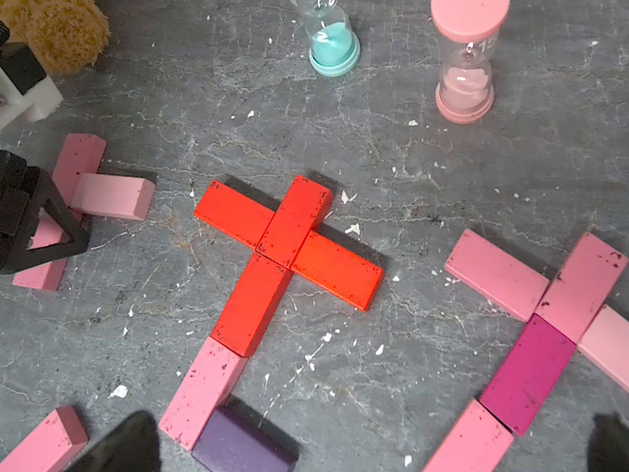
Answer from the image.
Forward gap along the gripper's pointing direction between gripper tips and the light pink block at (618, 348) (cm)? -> About 12.4 centimeters
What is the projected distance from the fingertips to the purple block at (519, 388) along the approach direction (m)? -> About 0.116 meters
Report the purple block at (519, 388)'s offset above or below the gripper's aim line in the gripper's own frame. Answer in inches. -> Down: 4.9 inches
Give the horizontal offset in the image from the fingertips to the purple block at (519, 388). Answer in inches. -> Right: 3.2 inches
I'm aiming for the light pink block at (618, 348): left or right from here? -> Right
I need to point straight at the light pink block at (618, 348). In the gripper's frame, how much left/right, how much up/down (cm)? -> Right: 13.7 centimeters, down: 10.3 centimeters
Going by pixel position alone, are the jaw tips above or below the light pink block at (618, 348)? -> Below
